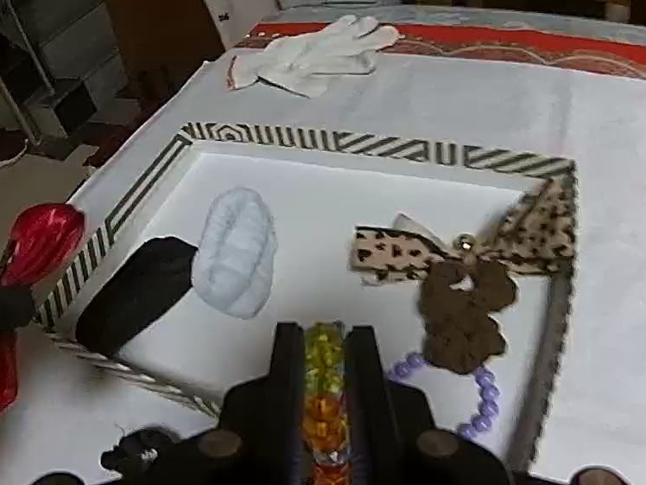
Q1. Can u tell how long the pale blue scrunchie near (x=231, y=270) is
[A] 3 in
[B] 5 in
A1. [A]

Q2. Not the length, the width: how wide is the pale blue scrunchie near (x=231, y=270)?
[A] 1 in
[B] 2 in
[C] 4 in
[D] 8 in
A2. [B]

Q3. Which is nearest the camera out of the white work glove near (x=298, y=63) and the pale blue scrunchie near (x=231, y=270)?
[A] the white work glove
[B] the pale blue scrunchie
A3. [B]

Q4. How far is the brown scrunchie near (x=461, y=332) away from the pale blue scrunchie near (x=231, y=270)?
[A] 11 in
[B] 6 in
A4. [B]

